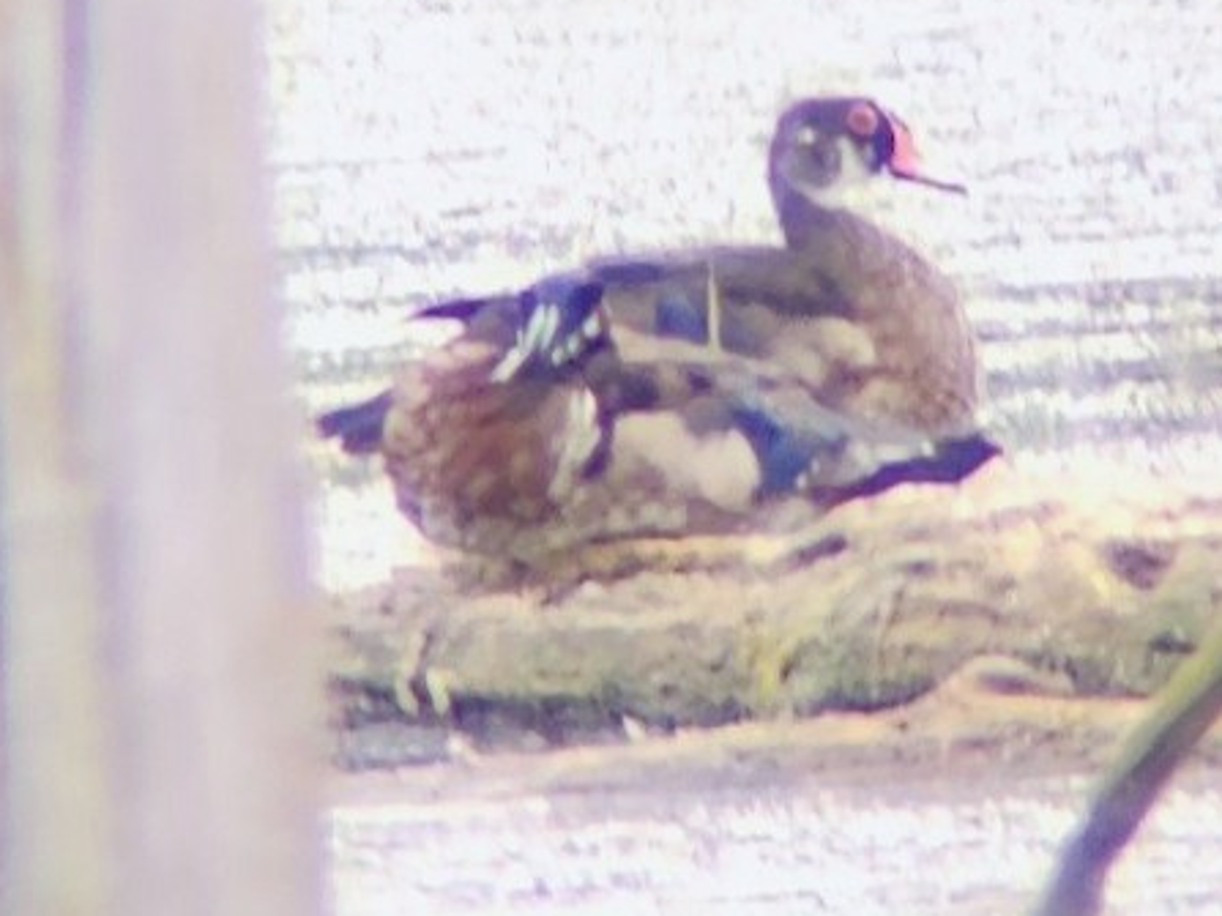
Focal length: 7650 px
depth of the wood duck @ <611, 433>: 4.1 m
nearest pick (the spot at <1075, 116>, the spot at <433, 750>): the spot at <433, 750>
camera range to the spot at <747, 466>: 4.2 m
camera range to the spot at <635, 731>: 3.8 m
